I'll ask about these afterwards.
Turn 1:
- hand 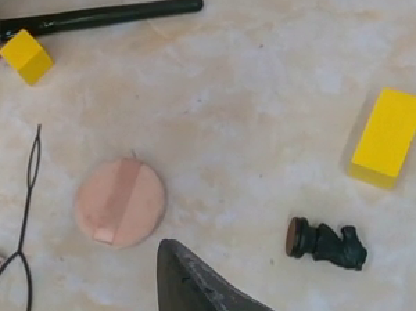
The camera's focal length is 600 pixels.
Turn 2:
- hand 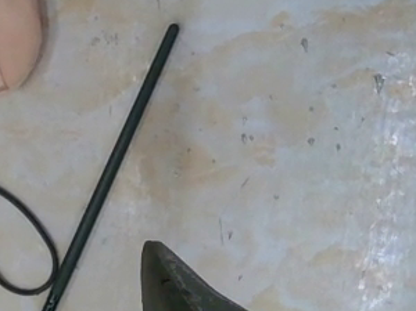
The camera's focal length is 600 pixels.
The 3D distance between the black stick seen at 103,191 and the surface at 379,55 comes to 118 millimeters.
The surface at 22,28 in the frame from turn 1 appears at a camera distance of 436 millimeters.
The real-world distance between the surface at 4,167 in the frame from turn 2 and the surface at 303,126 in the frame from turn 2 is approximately 126 millimeters.
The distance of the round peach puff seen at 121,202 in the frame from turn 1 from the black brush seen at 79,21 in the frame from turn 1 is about 145 millimeters.
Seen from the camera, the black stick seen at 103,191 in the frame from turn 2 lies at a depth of 251 millimeters.
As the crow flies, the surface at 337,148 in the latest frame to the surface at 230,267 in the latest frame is 64 millimeters.
